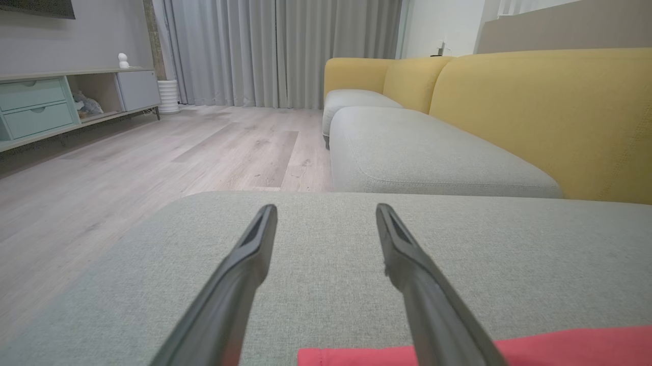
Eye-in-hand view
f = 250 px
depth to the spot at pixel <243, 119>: 271.7 cm.
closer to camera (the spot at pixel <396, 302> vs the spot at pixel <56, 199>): The spot at pixel <396, 302>.
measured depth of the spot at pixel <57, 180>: 123.5 cm.
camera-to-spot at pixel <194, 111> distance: 301.7 cm.
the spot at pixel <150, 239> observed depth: 31.7 cm.
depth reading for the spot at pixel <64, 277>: 68.6 cm.
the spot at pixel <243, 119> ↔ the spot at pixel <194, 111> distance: 79.1 cm.
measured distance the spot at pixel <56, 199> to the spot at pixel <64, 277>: 63.5 cm.
